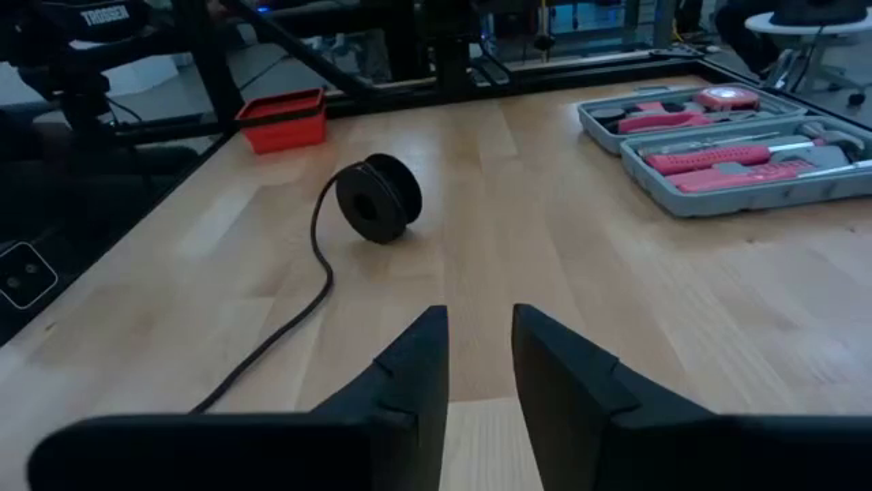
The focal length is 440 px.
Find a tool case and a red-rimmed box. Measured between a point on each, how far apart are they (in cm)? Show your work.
Tool case: at (664, 94), depth ≈ 54.6 cm
Red-rimmed box: at (282, 124), depth ≈ 59.5 cm
Offset in the image plane ≈ 49.3 cm
Depth offset = 59.5 − 54.6 = 4.9 cm
Distance = √(offset in the image plane² + depth offset²) = √(49.3² + 4.9²) = 49.5 cm
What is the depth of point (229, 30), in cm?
71.7
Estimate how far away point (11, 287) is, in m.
0.34
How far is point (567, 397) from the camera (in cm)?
7.1
